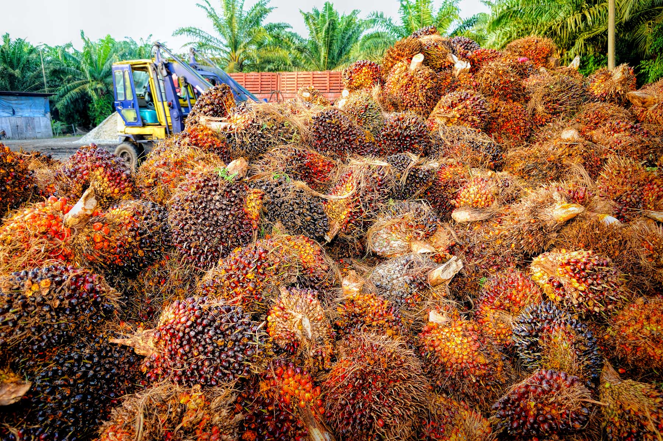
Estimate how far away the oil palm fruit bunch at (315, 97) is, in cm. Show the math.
Edge pixels: (297, 96), (333, 102)
True size: about 41.2 cm
Apparent size = sqrt((333 - 297)^2 + (102 - 96)^2) = 36 px
Focal length: about 350 px
Distance from the camera = focal length * true size / apparent size = 350 * 41.2 / 36 = 400.6 cm
